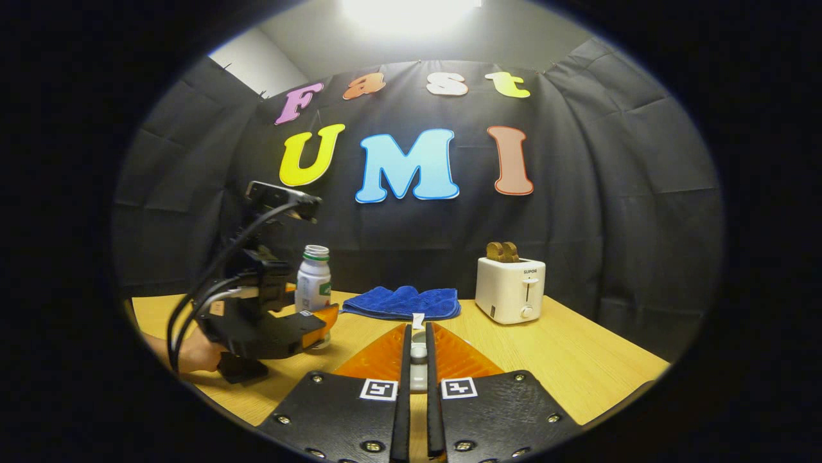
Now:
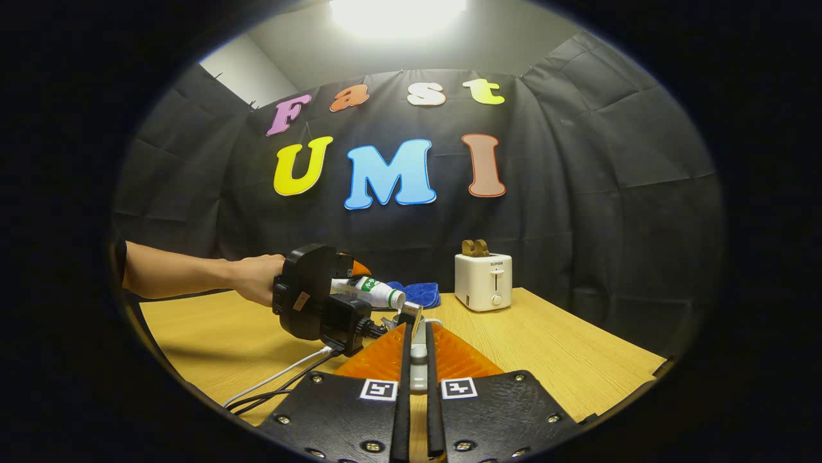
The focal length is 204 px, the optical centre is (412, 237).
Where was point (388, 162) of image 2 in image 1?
[405, 152]
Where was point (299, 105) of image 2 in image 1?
[310, 94]
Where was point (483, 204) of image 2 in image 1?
[508, 203]
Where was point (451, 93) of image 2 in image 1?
[474, 84]
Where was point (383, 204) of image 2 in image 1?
[399, 198]
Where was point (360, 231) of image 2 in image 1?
[372, 228]
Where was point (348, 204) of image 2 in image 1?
[359, 197]
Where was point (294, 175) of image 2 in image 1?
[302, 164]
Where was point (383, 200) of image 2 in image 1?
[399, 194]
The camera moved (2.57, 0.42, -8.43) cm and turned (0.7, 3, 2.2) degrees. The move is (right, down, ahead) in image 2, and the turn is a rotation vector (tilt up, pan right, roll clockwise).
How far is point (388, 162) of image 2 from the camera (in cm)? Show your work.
In image 1: (405, 152)
Lens distortion: too large to triangulate
Depth by eye ≈ 78.5 cm
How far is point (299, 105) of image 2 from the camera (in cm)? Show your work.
In image 1: (310, 94)
Lens distortion: too large to triangulate
Depth by eye ≈ 85.3 cm
